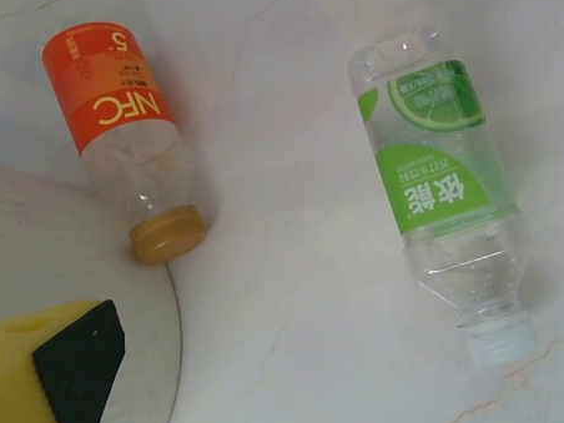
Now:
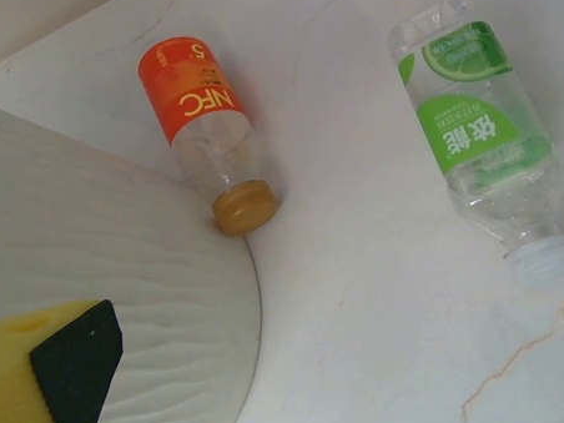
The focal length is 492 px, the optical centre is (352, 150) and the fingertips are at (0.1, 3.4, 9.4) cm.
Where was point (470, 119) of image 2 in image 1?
[436, 176]
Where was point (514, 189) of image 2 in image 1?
[478, 261]
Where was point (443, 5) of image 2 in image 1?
[414, 36]
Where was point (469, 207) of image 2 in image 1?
[427, 275]
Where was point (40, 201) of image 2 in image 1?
out of view
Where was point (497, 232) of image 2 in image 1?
[454, 302]
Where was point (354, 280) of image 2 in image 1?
[290, 323]
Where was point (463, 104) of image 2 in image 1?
[430, 157]
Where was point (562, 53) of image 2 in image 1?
[532, 97]
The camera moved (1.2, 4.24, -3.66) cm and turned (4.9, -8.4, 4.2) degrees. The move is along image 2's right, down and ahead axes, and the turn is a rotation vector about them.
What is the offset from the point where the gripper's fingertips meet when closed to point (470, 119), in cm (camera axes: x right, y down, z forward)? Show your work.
In image 1: (436, 176)
Lens distortion: small
With the camera's turn undone = (436, 176) rotated by (-4.9, 8.4, -4.2) degrees = (517, 211)
Shift in y = 211 − 119 = 92 px
Pixels from centre = 211 − 150 = 61 px
Depth = (focal length × move down − pixels from centre × move ahead) / shift = (492 × 4.24 − 61 × (-3.66)) / 92 = (2086.08 − (-223.26)) / 92 = 2309.34 / 92 = 25.1 cm
Right of the camera = (x − centre x) × depth / focal length = (470 − 352) × 25.1 / 492 = 6.0 cm
Down from the camera = (y − centre y) × depth / focal length = (119 − 150) × 25.1 / 492 = -1.6 cm
From the fingertips = (right, down, depth) − fingertips = (6.0, -1.6, 25.1) − (0.1, 3.4, 9.4) = (5.9, -5.0, 15.7) cm
Would closing now pinch that exact spot? no
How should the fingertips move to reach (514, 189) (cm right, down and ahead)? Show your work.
In image 1: (478, 261)
Lens distortion: small
With the camera's turn undone = (478, 261) rotated by (-4.9, 8.4, -4.2) degrees = (573, 300)
Shift in y = 300 − 189 = 111 px
Pixels from centre = 300 − 150 = 150 px
Depth = (focal length × move down − pixels from centre × move ahead) / shift = (492 × 4.24 − 150 × (-3.66)) / 111 = (2086.08 − (-549)) / 111 = 2635.08 / 111 = 23.7 cm
Right of the camera = (x − centre x) × depth / focal length = (514 − 352) × 23.7 / 492 = 7.8 cm
Down from the camera = (y − centre y) × depth / focal length = (189 − 150) × 23.7 / 492 = 1.9 cm
From the fingertips = (right, down, depth) − fingertips = (7.8, 1.9, 23.7) − (0.1, 3.4, 9.4) = (7.7, -1.5, 14.3) cm
Would closing now pinch that exact spot? no
